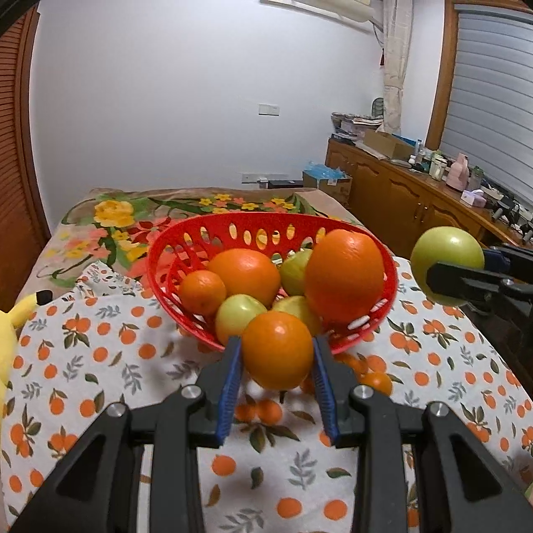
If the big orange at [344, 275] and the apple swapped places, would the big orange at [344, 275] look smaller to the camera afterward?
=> no
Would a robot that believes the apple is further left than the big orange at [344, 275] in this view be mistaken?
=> yes
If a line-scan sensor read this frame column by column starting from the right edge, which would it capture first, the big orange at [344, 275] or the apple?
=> the apple
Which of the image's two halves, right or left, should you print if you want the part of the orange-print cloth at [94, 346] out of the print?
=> right
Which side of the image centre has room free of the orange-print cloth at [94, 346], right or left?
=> right
